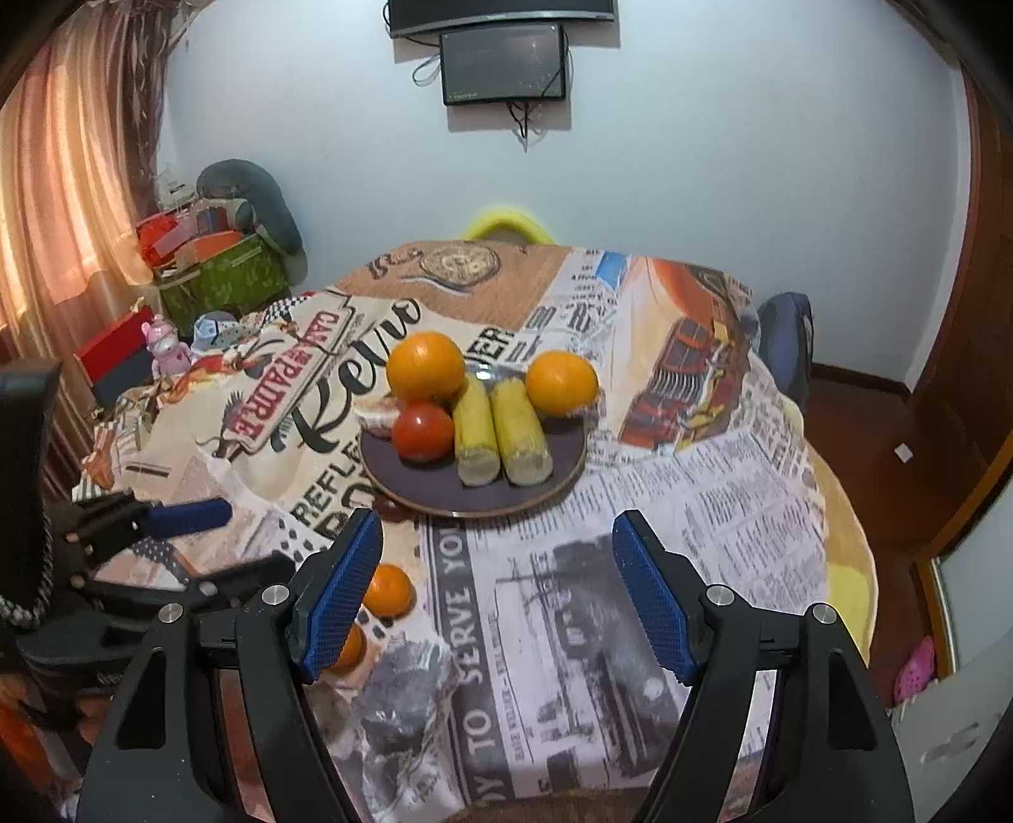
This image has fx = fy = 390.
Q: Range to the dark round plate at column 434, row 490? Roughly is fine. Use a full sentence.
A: Looking through the camera, the dark round plate at column 434, row 490 is about 12 inches away.
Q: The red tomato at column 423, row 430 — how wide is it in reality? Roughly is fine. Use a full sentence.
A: For the red tomato at column 423, row 430, the width is 2 inches.
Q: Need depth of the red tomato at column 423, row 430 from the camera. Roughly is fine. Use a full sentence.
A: The depth of the red tomato at column 423, row 430 is 12 inches.
